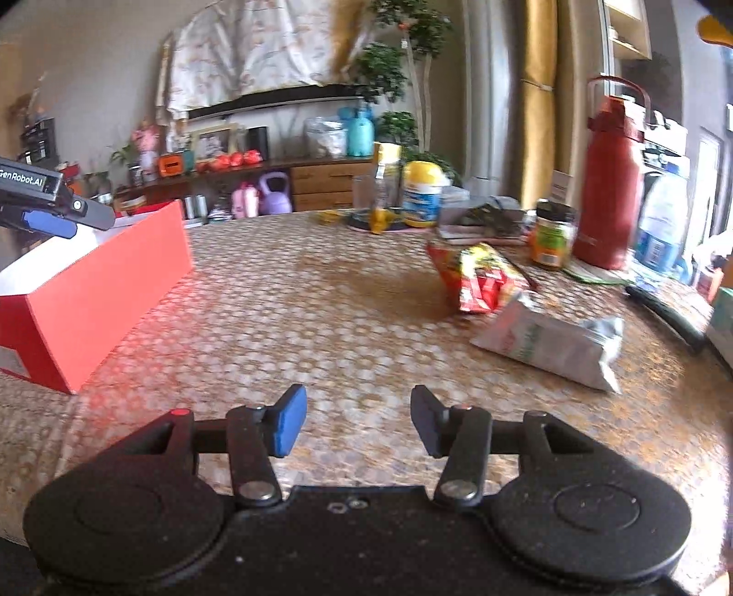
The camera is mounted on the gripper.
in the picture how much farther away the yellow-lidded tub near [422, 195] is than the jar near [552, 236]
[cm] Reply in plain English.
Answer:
The yellow-lidded tub near [422, 195] is 12.6cm farther back.
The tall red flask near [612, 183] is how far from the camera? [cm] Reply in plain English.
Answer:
Approximately 35.3cm.
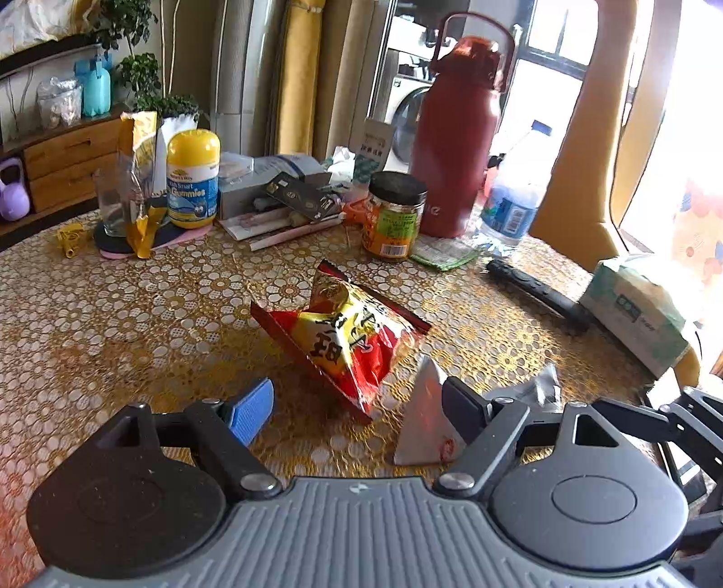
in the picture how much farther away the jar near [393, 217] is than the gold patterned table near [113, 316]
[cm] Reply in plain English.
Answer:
The jar near [393, 217] is 8.8cm farther back.
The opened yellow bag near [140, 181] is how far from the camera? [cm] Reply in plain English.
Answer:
Approximately 26.7cm.
